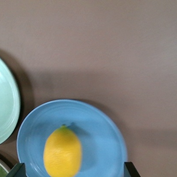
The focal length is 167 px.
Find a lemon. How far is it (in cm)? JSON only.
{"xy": [62, 153], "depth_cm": 25.7}
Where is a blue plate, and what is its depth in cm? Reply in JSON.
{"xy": [98, 128], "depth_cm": 28.6}
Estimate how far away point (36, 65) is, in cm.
29.5
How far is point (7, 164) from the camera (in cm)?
35.5
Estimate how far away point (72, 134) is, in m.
0.280
